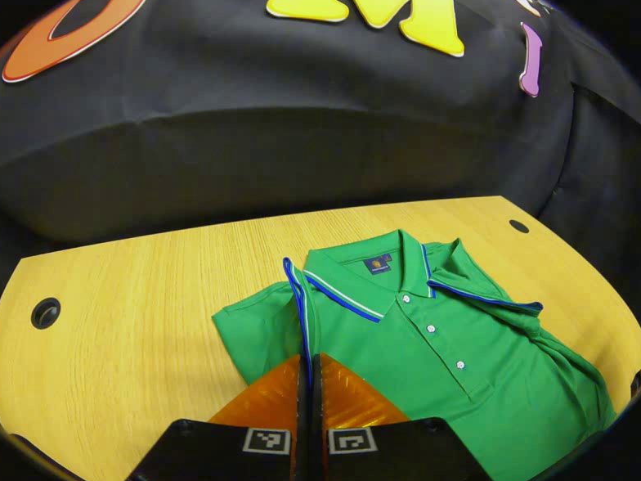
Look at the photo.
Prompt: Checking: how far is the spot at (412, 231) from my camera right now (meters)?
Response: 0.375 meters

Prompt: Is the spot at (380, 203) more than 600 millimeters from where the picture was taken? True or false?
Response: false

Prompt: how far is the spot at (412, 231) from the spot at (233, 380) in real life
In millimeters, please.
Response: 323 millimeters

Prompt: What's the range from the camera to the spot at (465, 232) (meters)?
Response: 0.391 meters

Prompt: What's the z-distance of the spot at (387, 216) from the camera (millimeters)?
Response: 407 millimeters

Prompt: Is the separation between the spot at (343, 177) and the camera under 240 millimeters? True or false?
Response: false

